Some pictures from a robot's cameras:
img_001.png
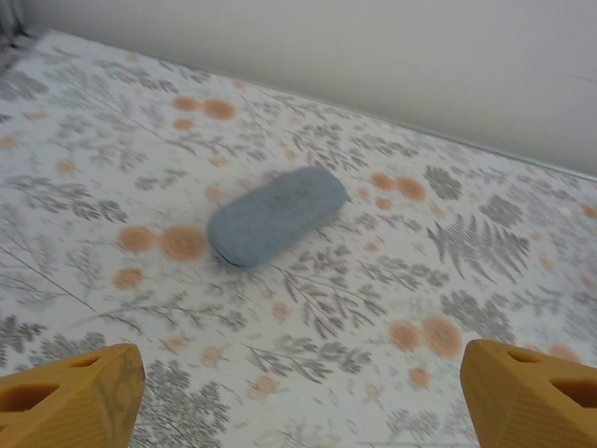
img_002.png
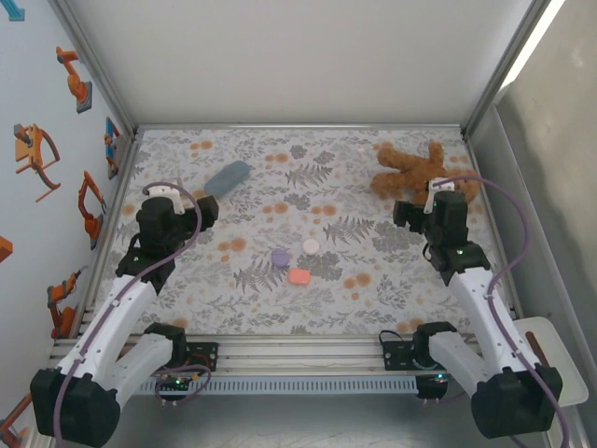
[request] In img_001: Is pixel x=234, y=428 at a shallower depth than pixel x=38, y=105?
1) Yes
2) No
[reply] 1) Yes
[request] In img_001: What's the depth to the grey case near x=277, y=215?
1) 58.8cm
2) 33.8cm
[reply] 2) 33.8cm
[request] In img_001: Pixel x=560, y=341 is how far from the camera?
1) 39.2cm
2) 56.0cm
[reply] 1) 39.2cm
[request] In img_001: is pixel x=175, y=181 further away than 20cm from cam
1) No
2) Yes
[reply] 2) Yes
